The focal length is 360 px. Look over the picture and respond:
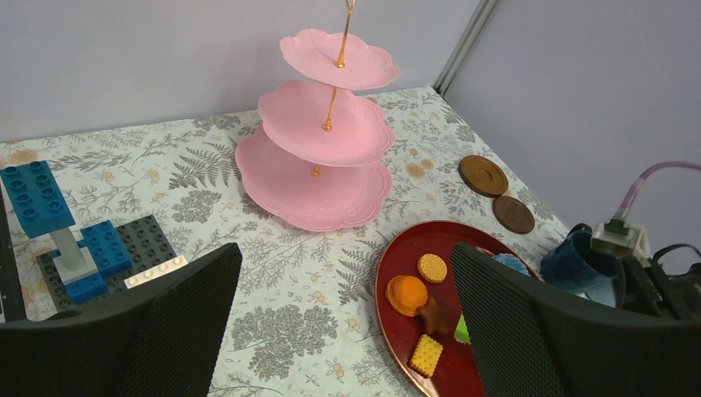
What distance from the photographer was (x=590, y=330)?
6.5 cm

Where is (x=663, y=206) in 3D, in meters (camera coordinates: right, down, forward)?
(0.572, 0.007, 0.645)

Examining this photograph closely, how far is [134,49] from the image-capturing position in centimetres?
48.1

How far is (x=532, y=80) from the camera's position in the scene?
30.37 inches

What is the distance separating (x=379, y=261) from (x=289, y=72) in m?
0.387

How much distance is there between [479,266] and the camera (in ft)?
0.390

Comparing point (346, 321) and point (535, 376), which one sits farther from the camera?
point (346, 321)

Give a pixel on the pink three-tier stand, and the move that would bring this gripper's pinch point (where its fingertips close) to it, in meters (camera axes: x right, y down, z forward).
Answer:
(317, 156), offset (-0.044, -0.080, 0.330)

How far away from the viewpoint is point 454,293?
1.777 ft

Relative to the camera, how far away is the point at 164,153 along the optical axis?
1.805 feet

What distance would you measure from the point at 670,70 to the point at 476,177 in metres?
0.354

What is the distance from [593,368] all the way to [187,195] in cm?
53.7

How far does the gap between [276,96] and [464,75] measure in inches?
22.57

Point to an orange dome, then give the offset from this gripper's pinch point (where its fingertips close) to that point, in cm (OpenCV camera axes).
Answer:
(407, 295), offset (7.8, 11.0, 34.1)

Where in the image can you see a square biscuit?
(426, 355)

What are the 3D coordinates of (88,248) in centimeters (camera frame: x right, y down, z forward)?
(-30.3, 5.3, 40.3)

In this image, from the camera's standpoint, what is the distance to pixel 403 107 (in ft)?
2.705

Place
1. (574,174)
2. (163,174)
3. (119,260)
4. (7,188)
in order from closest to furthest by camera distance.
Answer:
1. (7,188)
2. (119,260)
3. (163,174)
4. (574,174)

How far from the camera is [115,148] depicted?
1.739ft

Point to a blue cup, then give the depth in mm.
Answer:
(579, 263), 558 mm

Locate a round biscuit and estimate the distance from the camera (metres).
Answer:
(431, 266), 0.547 metres

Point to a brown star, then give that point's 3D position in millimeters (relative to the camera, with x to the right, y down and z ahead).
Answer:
(433, 316), at (112, 157, 488)

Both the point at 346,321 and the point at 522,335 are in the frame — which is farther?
the point at 346,321
